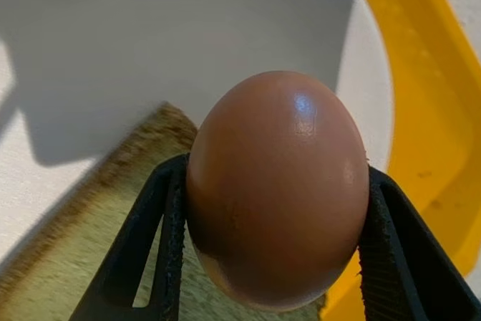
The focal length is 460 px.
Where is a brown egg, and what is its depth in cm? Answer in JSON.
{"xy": [278, 166], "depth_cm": 9.5}
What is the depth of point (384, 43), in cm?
17.7
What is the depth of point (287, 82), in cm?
10.1
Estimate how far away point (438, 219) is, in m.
0.27
